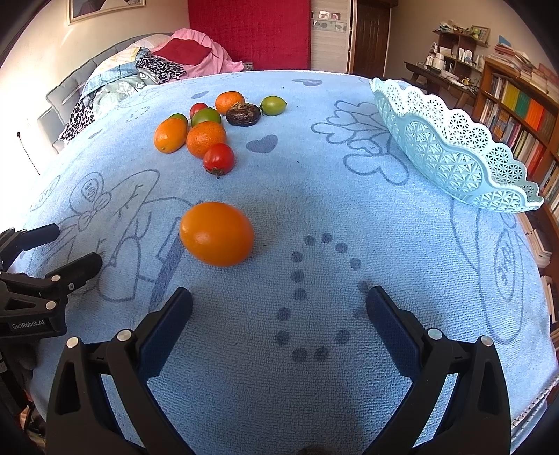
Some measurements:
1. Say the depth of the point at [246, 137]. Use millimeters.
It's about 215 mm away.
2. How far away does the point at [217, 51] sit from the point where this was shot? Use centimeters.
That's 146.1 cm.
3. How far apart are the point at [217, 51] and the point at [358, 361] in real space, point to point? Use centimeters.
It's about 231.1 cm.
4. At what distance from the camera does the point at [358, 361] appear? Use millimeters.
Approximately 86 mm.
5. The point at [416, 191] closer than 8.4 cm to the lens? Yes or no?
no
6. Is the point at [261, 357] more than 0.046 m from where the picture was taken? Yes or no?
yes
